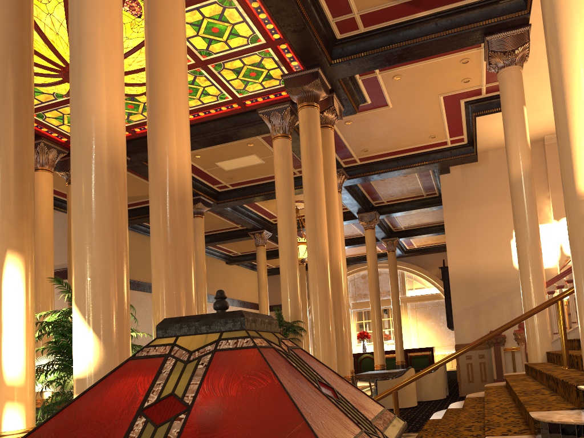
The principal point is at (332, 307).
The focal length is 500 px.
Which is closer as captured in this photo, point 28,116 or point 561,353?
point 28,116

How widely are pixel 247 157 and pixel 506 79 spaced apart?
21.0ft

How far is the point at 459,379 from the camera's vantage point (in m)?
12.8

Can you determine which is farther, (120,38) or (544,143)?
(544,143)

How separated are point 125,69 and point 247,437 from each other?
330 inches

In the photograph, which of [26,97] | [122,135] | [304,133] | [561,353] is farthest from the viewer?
[304,133]

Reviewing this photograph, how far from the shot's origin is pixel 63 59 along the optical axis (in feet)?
22.4

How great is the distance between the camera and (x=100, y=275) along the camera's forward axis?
3.18m

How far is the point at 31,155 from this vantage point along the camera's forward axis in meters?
3.69

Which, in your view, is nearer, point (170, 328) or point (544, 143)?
point (170, 328)

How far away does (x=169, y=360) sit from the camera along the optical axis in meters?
0.43

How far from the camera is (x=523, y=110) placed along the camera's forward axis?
24.4 feet

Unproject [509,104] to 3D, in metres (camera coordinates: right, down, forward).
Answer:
(2.64, -3.06, 7.47)

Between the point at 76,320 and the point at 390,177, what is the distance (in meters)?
11.1

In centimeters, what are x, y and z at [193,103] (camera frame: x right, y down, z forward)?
(-263, -382, 928)

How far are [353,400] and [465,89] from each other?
1038 cm

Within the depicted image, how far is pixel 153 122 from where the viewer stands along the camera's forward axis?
162 inches

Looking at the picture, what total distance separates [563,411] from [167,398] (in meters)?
3.24

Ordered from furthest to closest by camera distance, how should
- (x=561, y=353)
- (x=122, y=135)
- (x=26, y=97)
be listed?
1. (x=561, y=353)
2. (x=26, y=97)
3. (x=122, y=135)

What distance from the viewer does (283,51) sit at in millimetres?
7935

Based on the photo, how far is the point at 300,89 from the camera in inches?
318

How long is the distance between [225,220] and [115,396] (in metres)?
17.2

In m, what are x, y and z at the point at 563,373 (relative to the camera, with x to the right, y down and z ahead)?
(2.09, 0.59, 4.43)
